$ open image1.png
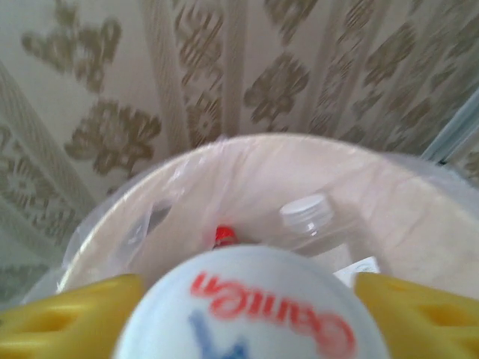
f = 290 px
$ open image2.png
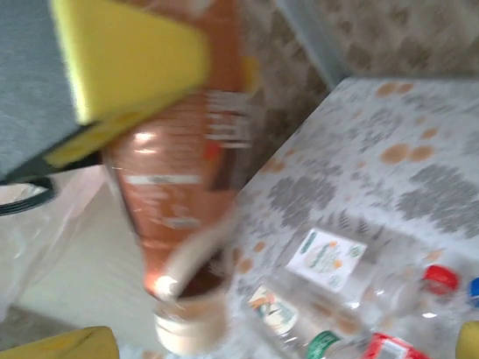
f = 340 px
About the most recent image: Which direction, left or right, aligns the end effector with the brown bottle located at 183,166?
left

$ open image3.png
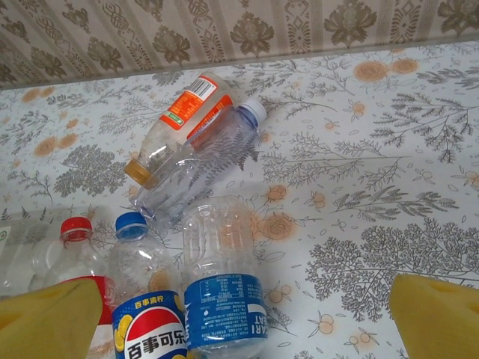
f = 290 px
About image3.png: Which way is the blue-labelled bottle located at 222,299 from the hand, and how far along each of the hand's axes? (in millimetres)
left by 14mm, down by 97mm, forward by 86mm

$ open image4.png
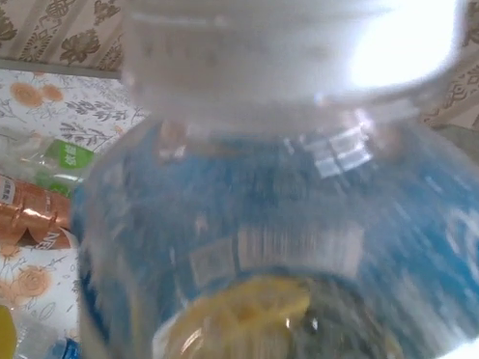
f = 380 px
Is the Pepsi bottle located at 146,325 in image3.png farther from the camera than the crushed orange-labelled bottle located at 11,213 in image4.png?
nope

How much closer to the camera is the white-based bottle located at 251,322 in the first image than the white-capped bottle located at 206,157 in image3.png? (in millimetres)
293mm

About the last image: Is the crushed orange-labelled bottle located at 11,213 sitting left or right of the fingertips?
left

